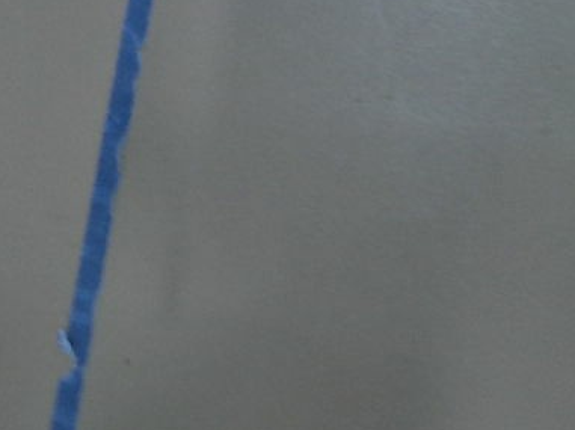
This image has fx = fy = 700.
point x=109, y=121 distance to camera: 0.267 m.
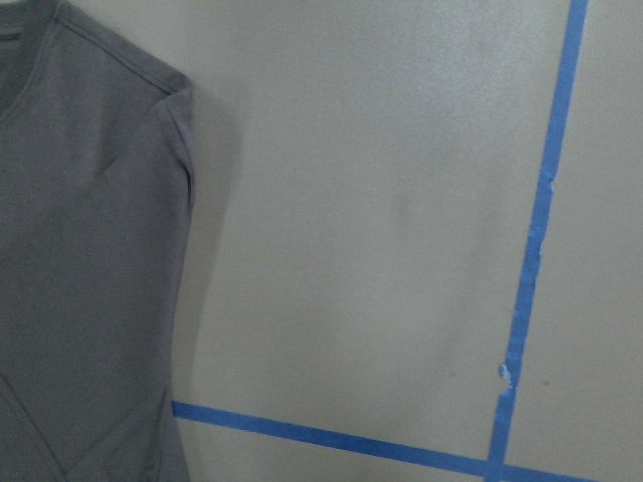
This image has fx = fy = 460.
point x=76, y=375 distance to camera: 0.286 m.
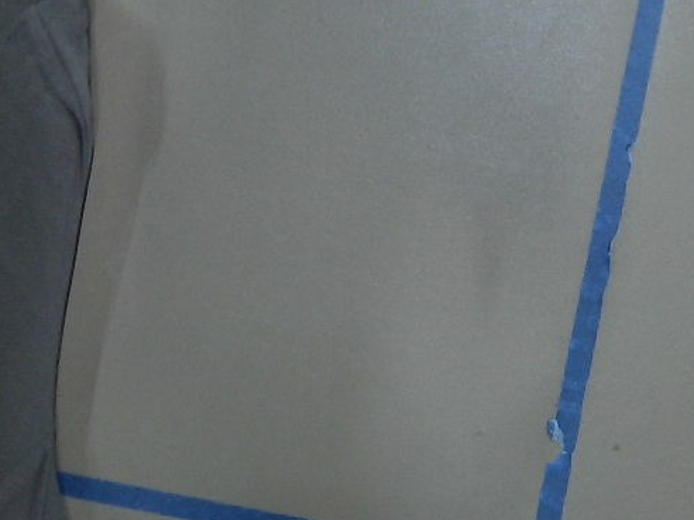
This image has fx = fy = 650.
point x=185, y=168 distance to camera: 0.266 m.
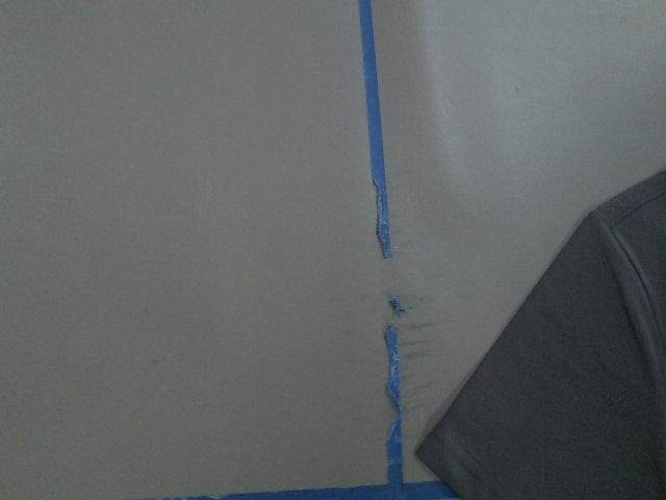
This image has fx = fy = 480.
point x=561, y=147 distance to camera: 0.380 m.
